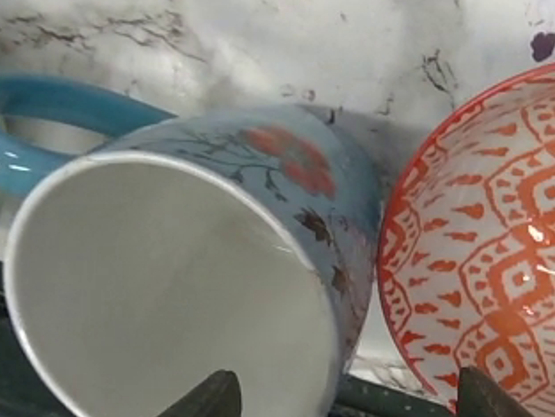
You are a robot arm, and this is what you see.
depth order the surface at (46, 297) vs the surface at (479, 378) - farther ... The surface at (46, 297).
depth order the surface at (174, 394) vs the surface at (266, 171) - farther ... The surface at (174, 394).
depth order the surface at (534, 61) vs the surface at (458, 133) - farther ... The surface at (534, 61).
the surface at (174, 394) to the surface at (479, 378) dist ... 0.089 metres.
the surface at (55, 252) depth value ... 0.171 metres.
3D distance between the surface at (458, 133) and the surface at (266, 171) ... 0.056 metres.
